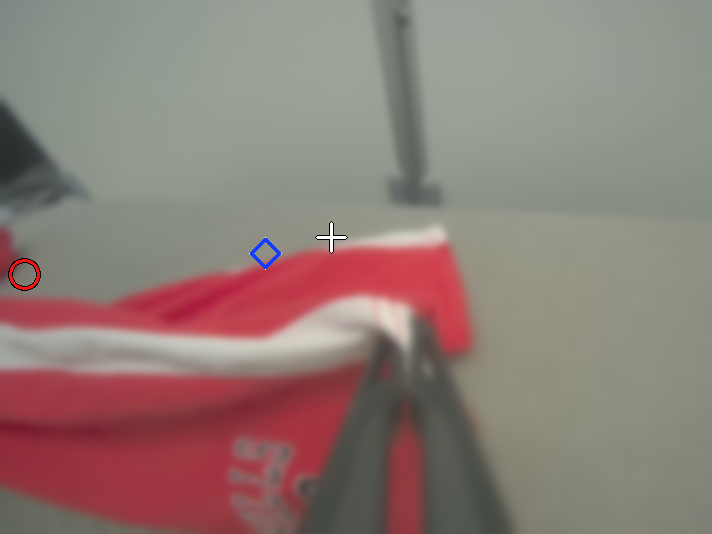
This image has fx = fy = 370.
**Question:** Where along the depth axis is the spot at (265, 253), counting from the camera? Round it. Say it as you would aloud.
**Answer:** Thirty-seven centimetres

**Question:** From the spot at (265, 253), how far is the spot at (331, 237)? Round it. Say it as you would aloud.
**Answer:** Six centimetres

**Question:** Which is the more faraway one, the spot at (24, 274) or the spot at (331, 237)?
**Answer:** The spot at (24, 274)

